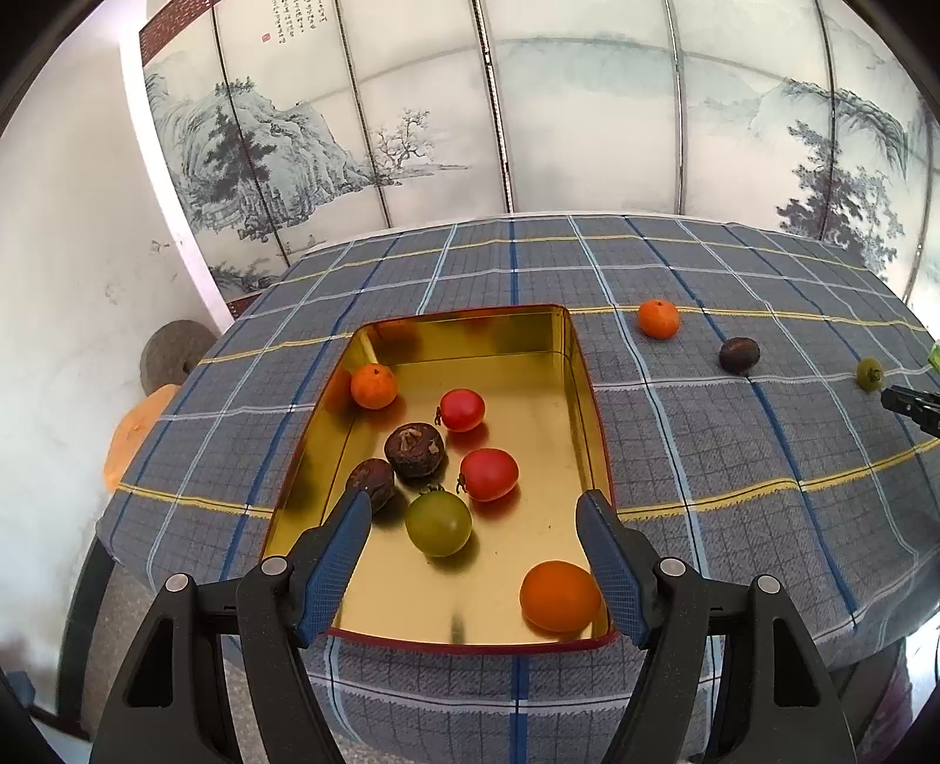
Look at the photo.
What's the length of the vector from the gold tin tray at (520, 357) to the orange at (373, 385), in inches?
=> approx 4.9 in
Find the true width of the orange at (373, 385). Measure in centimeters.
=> Probably around 3.7 cm.
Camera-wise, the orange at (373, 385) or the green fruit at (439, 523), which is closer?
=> Should be the green fruit.
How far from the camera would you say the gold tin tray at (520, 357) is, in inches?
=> The gold tin tray at (520, 357) sits about 11.9 in away.
